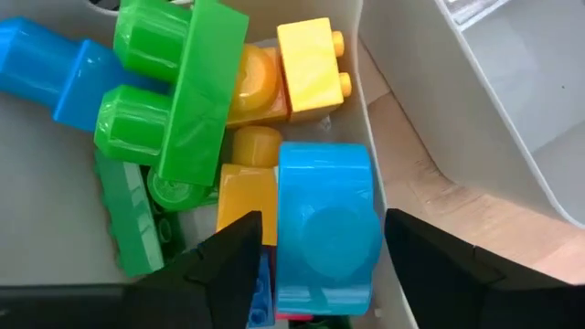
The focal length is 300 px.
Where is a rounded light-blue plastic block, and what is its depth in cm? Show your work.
Location: (325, 206)
Endpoints: (278, 227), (380, 230)
Size in pixels = sqrt((380 - 278)**2 + (230 - 227)**2) = 102 px
Actual size ~ 3.4 cm
Depth = focal length * actual size / size in pixels = 300 * 3.4 / 102 = 10.0 cm
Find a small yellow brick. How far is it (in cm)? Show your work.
Location: (309, 63)
Endpoints: (285, 73), (336, 65)
Size in pixels = sqrt((336 - 285)**2 + (73 - 65)**2) = 52 px
Actual size ~ 1.9 cm
Depth = focal length * actual size / size in pixels = 300 * 1.9 / 52 = 11.0 cm
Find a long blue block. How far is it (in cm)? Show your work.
Location: (46, 68)
Endpoints: (61, 122), (88, 39)
Size in pixels = sqrt((88 - 61)**2 + (122 - 39)**2) = 87 px
Actual size ~ 3.0 cm
Depth = focal length * actual size / size in pixels = 300 * 3.0 / 87 = 10.3 cm
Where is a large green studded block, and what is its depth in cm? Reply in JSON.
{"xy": [183, 91], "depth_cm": 9.7}
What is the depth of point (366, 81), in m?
0.175
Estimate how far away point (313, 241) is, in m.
0.097
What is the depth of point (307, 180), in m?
0.100
